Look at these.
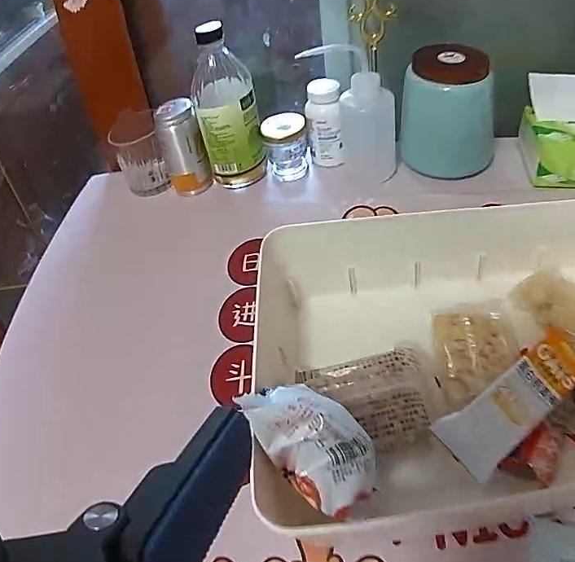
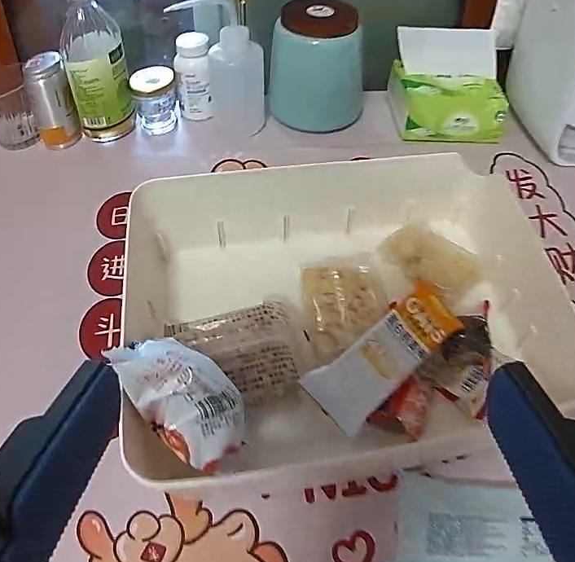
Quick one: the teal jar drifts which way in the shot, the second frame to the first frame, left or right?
Right
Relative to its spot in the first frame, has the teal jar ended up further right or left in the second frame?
Left
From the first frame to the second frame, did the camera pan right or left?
Right
